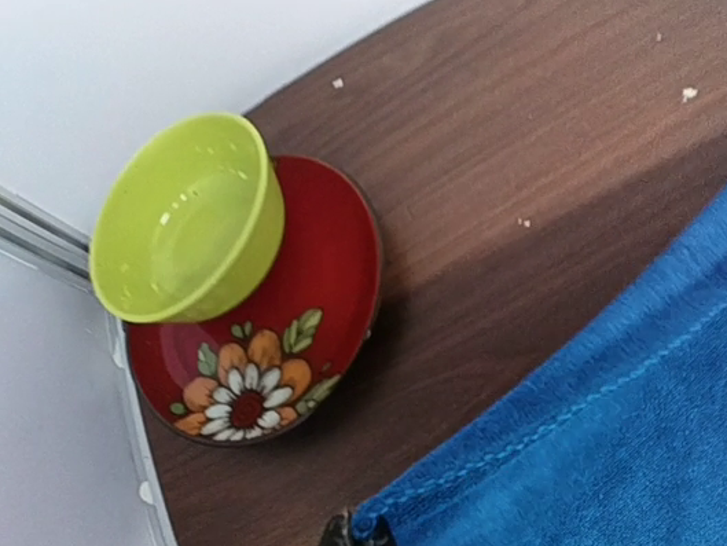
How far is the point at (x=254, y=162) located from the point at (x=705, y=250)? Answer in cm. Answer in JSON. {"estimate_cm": 21.7}
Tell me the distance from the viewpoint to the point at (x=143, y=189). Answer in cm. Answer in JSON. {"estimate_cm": 23.8}
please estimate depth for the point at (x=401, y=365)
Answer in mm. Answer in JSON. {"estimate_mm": 200}
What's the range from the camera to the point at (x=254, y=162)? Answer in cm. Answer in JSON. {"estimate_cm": 22.4}
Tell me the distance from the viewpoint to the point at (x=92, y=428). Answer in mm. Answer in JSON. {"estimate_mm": 269}
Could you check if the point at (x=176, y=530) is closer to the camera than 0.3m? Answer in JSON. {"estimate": true}
